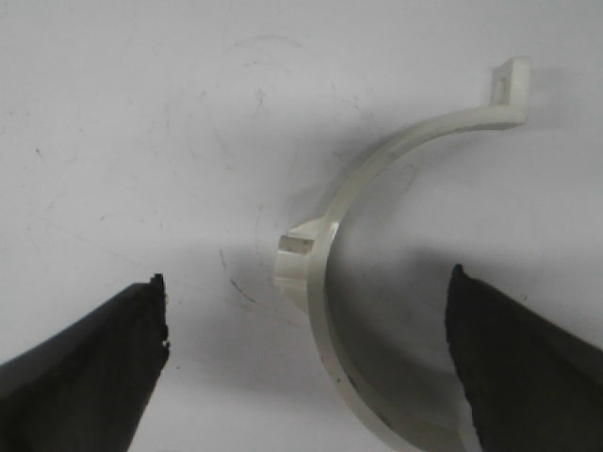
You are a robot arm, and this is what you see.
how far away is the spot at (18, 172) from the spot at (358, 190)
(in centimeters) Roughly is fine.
Around 13 cm, point to point.
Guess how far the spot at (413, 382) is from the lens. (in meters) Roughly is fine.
That's 0.17 m.
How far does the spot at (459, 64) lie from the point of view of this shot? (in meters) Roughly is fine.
The depth is 0.16 m.
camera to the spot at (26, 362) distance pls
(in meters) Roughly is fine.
That's 0.07 m.
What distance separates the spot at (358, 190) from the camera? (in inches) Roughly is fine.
The spot at (358, 190) sits about 7 in away.
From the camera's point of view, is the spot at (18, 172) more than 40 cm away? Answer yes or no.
No
